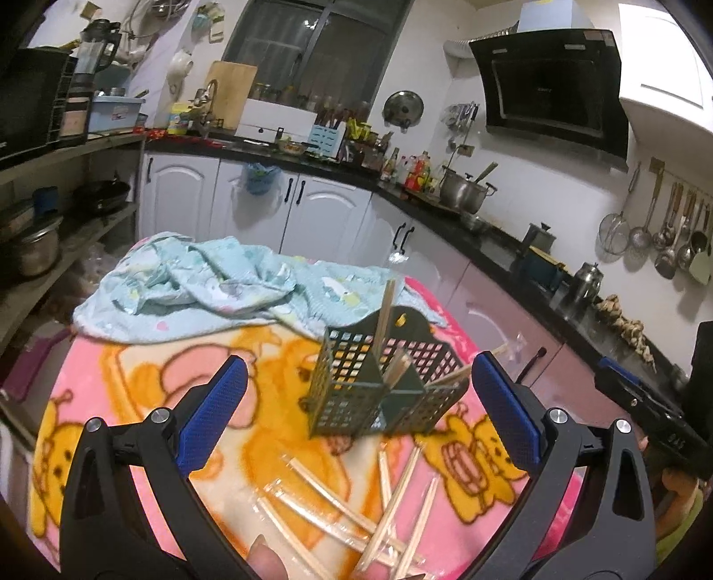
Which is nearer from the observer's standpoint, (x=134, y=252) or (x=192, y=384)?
(x=192, y=384)

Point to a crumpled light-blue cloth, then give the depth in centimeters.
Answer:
(214, 281), 45.1 centimeters

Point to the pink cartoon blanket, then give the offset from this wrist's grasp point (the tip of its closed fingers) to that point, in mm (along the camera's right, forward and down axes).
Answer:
(133, 383), offset (-285, 117, 93)

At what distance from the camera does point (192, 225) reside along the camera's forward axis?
1.236 m

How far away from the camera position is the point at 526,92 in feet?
2.946

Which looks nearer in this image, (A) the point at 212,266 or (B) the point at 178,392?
(B) the point at 178,392

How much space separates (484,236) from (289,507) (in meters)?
1.117

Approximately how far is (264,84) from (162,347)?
6.128 ft

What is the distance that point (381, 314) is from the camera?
12.24 inches

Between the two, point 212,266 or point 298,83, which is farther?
point 298,83

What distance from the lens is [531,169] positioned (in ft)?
3.638

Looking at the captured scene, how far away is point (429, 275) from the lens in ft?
3.163

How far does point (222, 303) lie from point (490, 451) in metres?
0.500

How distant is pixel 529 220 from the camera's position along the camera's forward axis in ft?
3.702

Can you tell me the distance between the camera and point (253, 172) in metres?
1.096

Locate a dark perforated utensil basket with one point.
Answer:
[379, 392]

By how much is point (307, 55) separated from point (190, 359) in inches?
81.59

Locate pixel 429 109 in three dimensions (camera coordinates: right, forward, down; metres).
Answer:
(0.565, 1.760, -1.340)

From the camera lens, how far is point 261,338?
0.417 m

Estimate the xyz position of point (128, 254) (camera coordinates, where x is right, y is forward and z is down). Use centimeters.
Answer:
(-48.5, 43.2, -6.1)
